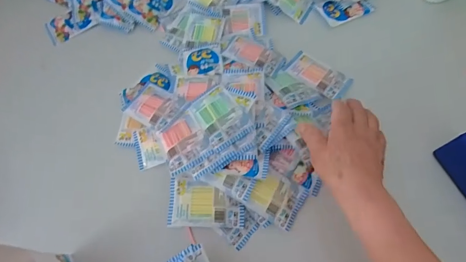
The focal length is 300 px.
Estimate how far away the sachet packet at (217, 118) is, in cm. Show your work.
Endpoints: (201, 129), (253, 95)
Actual size: about 8.7 cm
Size in pixels = sqrt((253 - 201)^2 + (129 - 95)^2) = 62 px
Distance = focal length * actual size / size in pixels = 300 * 8.7 / 62 = 42.1 cm
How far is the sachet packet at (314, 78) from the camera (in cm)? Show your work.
Endpoints: (292, 58), (346, 92)
Actual size: about 10.6 cm
Size in pixels = sqrt((346 - 292)^2 + (92 - 58)^2) = 64 px
Distance = focal length * actual size / size in pixels = 300 * 10.6 / 64 = 49.7 cm
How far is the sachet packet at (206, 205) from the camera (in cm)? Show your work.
Endpoints: (168, 206), (245, 208)
Actual size: about 10.5 cm
Size in pixels = sqrt((245 - 168)^2 + (208 - 206)^2) = 77 px
Distance = focal length * actual size / size in pixels = 300 * 10.5 / 77 = 40.9 cm
